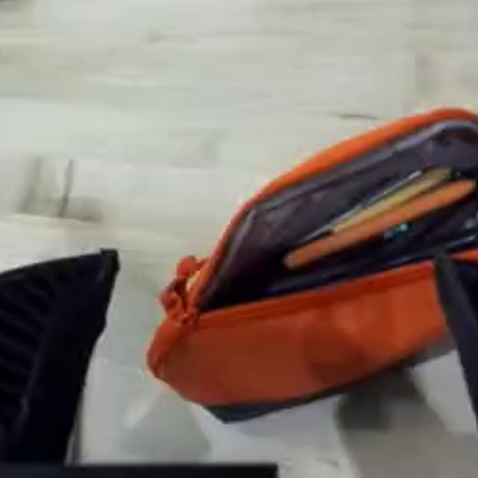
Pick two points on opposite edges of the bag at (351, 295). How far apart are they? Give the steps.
Actual size ≈ 11.3 cm
Opposite edges: (278, 179), (395, 364)
Size in pixels = √((395 − 278)² + (364 − 179)²) = 219 px
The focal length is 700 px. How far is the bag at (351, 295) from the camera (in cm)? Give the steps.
Depth = focal length × actual size ÷ size in pixels = 700 × 11.3 ÷ 219 = 36.1 cm
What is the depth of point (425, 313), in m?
0.346
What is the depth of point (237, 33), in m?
0.508
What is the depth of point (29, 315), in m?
0.156
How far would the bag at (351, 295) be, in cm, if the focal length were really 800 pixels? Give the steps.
Depth = focal length × actual size ÷ size in pixels = 800 × 11.3 ÷ 219 = 41.3 cm
